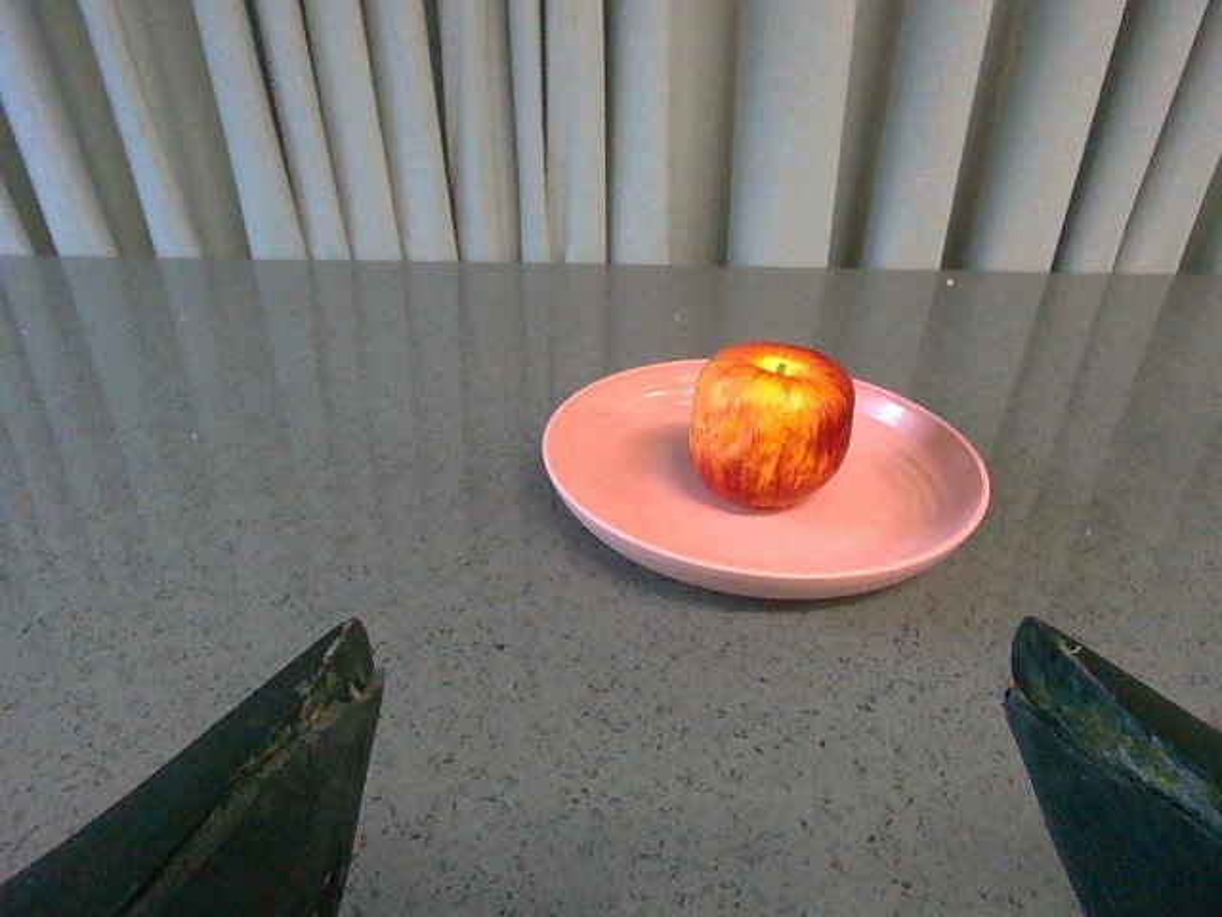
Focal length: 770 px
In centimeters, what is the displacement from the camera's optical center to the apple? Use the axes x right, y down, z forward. [6.2, -1.5, 29.8]
